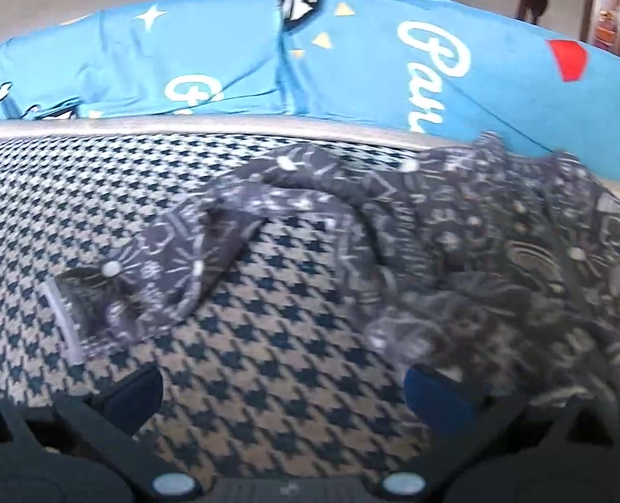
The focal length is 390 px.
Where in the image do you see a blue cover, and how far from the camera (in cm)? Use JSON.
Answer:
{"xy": [359, 65], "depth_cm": 40.7}

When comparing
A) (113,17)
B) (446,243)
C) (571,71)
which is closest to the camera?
(446,243)

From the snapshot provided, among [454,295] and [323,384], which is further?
[323,384]

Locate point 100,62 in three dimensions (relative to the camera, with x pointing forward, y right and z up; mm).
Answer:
(452, -295, 278)

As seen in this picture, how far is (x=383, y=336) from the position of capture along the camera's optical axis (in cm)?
19.7

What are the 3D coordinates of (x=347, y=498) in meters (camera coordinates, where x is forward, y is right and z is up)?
(0.053, 0.006, -0.039)

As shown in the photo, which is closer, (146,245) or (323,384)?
(323,384)

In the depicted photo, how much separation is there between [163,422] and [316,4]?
0.443 meters

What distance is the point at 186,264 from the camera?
0.885 ft

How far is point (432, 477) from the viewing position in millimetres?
58

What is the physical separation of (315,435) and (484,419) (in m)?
0.139

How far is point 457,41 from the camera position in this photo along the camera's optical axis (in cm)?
37.3

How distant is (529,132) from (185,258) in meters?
0.403

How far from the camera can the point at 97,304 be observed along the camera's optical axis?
9.21 inches

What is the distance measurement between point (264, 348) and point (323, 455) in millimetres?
79

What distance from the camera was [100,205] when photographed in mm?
347

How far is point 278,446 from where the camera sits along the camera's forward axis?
7.42 inches

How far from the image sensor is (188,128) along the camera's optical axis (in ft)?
1.467

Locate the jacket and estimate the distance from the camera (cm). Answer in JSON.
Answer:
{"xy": [515, 263], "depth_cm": 26.6}
